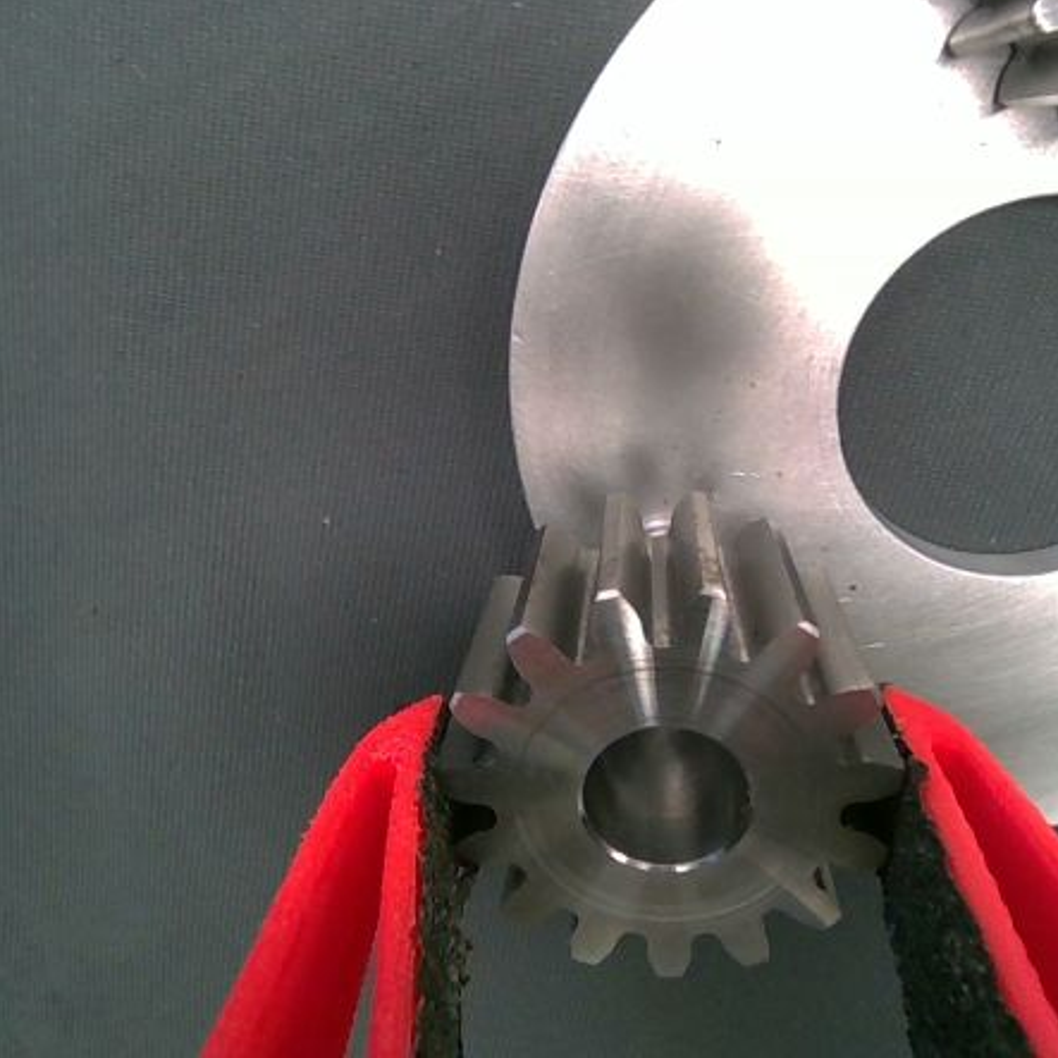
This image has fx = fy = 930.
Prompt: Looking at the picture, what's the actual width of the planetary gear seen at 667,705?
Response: Roughly 3.7 centimeters.

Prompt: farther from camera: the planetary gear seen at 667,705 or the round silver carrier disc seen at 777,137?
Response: The round silver carrier disc is further.

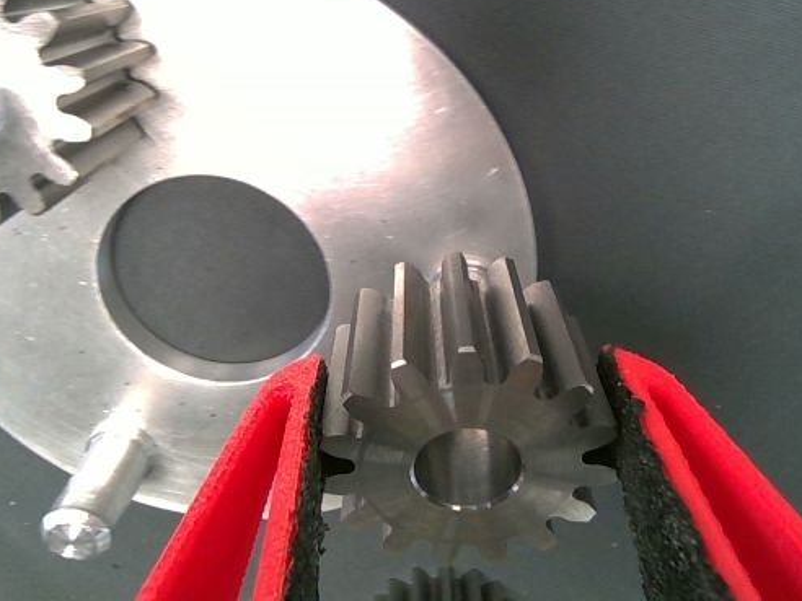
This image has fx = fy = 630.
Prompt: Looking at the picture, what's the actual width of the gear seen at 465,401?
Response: Roughly 3.9 centimeters.

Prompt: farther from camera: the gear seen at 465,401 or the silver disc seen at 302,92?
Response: The silver disc is further.

